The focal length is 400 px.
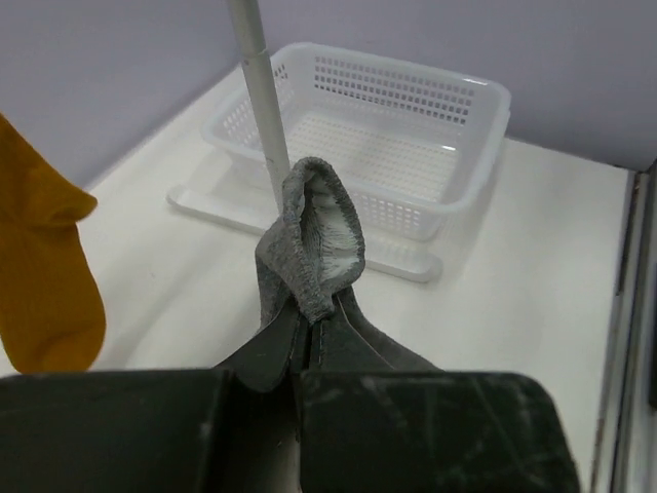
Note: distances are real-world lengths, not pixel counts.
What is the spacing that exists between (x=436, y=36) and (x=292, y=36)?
0.927ft

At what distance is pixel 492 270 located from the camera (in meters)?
0.483

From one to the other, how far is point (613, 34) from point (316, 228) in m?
0.587

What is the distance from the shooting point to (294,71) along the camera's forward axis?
0.623 metres

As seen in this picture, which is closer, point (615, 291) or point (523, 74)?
point (615, 291)

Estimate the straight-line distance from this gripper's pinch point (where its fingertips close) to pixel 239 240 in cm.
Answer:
39.1

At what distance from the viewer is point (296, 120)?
659 millimetres

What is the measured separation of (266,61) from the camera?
1.044 ft

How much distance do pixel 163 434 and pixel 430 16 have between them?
70.6cm

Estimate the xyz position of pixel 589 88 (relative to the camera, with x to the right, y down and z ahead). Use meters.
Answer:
(0.369, -0.233, 0.568)

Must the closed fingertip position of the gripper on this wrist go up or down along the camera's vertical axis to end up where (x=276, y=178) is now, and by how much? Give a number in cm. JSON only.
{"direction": "up", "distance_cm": 9.4}

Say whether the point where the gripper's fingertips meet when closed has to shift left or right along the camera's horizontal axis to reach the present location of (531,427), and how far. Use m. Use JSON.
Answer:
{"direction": "right", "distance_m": 0.021}

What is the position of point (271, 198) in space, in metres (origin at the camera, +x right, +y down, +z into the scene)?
(-0.083, -0.074, 0.560)

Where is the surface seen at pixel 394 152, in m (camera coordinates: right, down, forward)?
(0.097, -0.152, 0.613)

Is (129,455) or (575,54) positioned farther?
(575,54)

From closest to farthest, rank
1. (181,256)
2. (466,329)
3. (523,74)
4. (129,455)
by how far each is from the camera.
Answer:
(129,455) < (466,329) < (181,256) < (523,74)

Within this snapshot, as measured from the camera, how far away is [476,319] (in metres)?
0.444

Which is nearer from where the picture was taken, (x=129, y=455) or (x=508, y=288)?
(x=129, y=455)

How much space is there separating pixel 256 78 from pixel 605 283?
44.5 cm

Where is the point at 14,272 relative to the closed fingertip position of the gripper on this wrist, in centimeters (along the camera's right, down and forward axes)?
(-22.2, -0.1, 13.7)

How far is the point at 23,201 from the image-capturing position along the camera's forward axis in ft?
0.882

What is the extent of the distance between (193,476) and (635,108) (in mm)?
719

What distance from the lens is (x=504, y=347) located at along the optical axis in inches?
16.68

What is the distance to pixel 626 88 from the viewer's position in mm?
546

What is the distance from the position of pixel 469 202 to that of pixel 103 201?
0.495m

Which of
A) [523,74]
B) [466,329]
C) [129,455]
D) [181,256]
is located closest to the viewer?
[129,455]

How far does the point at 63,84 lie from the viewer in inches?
20.45
